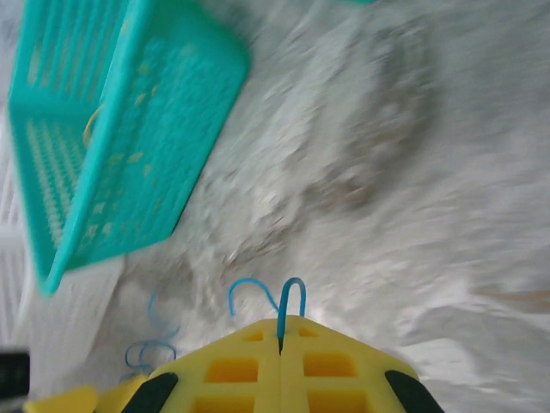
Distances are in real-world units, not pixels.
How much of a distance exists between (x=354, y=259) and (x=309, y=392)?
139mm

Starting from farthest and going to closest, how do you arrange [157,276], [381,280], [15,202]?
[15,202] > [157,276] > [381,280]

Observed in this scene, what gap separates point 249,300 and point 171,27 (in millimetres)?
186

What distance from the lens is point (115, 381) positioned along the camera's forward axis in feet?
1.320

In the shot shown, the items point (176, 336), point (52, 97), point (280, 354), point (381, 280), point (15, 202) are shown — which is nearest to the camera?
point (280, 354)

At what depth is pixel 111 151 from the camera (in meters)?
0.206

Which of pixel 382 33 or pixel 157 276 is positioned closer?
pixel 382 33

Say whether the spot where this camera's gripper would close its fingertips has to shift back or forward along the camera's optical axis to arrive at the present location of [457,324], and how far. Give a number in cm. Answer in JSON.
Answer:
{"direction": "forward", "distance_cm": 5.9}

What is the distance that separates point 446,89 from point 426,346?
4.92 inches

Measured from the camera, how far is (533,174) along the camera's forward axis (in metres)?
0.136

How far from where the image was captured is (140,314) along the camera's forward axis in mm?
369

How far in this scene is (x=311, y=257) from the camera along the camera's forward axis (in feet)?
0.696

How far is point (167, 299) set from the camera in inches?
13.02

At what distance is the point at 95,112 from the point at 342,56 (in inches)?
16.03

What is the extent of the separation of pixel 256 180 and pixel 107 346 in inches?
13.02

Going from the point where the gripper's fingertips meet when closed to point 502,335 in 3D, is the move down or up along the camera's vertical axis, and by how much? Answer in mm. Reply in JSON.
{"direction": "down", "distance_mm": 19}

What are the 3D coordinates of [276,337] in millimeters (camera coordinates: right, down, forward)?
(0, 31, 78)

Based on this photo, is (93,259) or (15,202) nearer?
(93,259)

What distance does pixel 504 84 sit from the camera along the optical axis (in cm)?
14.5

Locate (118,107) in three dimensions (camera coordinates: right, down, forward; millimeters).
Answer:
(-88, -56, 186)

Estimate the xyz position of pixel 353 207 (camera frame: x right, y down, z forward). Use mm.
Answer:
(45, 1, 194)

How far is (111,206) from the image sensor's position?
0.796 feet

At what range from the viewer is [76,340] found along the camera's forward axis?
1.336 feet

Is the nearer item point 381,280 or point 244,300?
point 381,280

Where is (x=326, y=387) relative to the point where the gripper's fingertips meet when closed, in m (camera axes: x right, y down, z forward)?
(0.008, -0.004, -0.035)

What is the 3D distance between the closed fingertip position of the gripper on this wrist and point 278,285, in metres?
0.138

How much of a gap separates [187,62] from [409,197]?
0.158m
